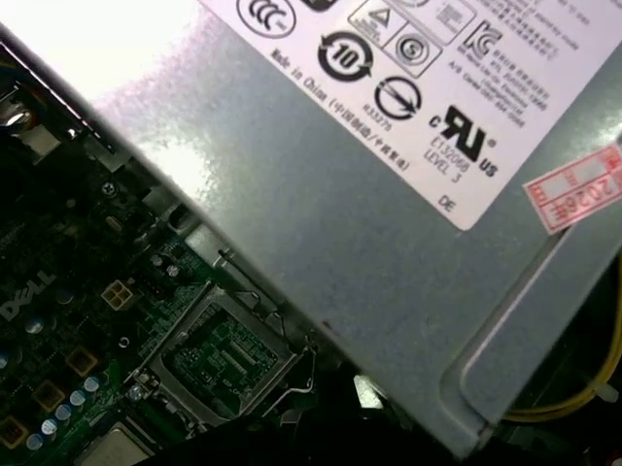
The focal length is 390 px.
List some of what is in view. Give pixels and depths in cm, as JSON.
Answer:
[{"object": "cpu", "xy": [111, 448], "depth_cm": 15.8}, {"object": "grey power-supply box", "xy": [390, 194], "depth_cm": 4.5}]

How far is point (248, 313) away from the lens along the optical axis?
179mm

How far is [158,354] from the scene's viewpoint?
17.1cm

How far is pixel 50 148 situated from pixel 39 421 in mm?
113

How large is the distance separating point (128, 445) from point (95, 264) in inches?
3.12

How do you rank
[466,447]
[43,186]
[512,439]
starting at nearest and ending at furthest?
[466,447], [43,186], [512,439]

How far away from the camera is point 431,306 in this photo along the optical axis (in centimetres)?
4.3

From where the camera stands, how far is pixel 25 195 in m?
0.15

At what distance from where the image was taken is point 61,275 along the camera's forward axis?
173 mm

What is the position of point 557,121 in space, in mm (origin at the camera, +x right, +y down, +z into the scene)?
(32, -15, 49)

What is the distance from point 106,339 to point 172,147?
6.18 inches

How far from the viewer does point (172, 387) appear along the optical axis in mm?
169

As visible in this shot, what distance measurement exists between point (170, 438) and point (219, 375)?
3.2 centimetres

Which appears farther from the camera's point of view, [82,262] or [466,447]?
[82,262]

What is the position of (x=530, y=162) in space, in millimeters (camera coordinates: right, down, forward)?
(27, -9, 47)

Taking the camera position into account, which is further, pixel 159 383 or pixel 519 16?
pixel 159 383

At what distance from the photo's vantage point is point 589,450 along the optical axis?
15.0 centimetres

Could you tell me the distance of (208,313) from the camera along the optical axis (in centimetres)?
17.7
